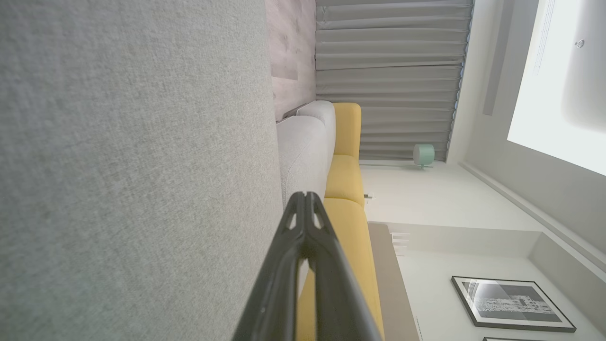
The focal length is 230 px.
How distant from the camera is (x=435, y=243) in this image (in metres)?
1.992

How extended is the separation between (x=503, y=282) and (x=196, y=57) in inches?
91.68

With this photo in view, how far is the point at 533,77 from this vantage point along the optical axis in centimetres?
221.9

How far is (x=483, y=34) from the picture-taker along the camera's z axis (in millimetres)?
2846

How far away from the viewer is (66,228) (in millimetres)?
89

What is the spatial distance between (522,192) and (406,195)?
119.1cm

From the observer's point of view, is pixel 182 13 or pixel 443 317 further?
pixel 443 317

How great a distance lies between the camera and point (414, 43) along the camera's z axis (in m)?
3.067

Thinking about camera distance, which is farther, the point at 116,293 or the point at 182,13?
the point at 182,13

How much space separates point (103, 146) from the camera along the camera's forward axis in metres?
0.102

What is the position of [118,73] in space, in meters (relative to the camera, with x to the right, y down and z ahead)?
(-0.088, -0.051, 0.107)

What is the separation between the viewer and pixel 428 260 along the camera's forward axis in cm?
193.3

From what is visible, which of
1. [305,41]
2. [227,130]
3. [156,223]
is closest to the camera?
[156,223]

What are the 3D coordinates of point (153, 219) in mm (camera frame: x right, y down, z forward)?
(-85, 22, 130)

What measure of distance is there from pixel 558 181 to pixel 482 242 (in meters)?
0.893

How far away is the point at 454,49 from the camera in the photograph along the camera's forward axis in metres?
3.027

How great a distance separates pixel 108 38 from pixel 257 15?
0.238m

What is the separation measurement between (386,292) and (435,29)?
11.069 feet

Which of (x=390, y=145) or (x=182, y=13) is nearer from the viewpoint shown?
(x=182, y=13)

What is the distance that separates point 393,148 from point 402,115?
50.5 centimetres

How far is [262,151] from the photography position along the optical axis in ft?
0.968

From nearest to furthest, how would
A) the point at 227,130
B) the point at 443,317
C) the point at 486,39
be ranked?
the point at 227,130
the point at 443,317
the point at 486,39

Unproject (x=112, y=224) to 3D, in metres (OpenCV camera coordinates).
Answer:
(-0.091, 0.021, 0.108)
